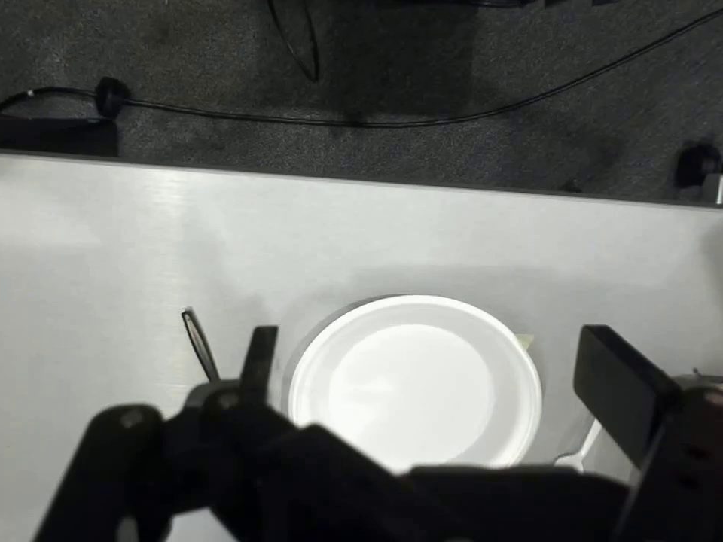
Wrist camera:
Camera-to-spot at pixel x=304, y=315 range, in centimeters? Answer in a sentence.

The spot at pixel x=304, y=315 has a depth from the camera of 50.0 centimeters.

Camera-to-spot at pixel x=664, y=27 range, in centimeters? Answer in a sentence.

The spot at pixel x=664, y=27 has a depth from the camera of 118.9 centimeters.

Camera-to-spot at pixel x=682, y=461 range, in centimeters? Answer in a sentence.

The spot at pixel x=682, y=461 has a depth from the camera of 9.3 centimeters.

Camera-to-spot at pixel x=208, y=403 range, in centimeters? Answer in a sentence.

The spot at pixel x=208, y=403 has a depth from the camera of 11.2 centimeters.

